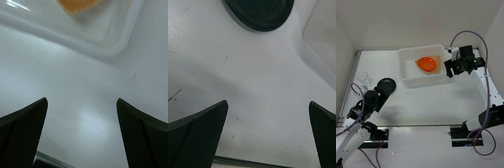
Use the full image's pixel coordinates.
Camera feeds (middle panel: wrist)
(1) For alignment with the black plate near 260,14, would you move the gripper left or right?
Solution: Left
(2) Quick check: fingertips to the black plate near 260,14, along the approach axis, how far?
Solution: About 16.5 centimeters
